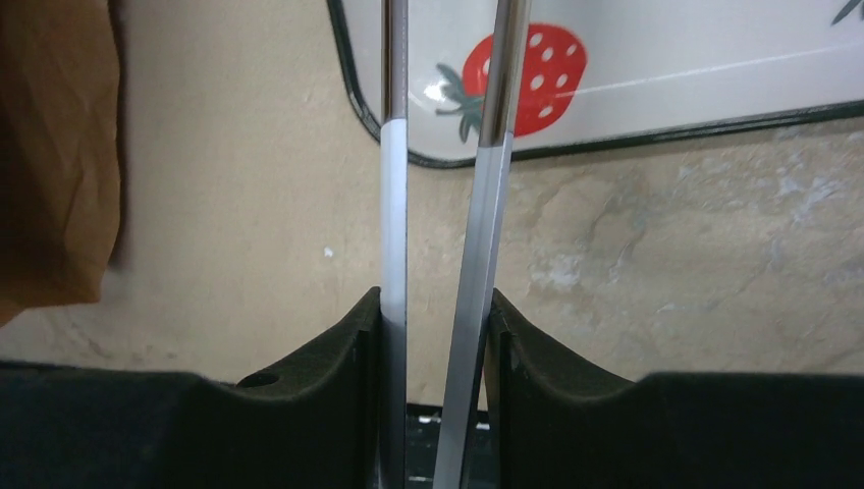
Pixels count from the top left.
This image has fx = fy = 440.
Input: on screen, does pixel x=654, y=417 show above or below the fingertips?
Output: below
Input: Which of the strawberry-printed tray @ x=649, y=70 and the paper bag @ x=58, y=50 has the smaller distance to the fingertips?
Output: the strawberry-printed tray
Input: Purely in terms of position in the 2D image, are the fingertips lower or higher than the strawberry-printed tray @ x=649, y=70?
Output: lower
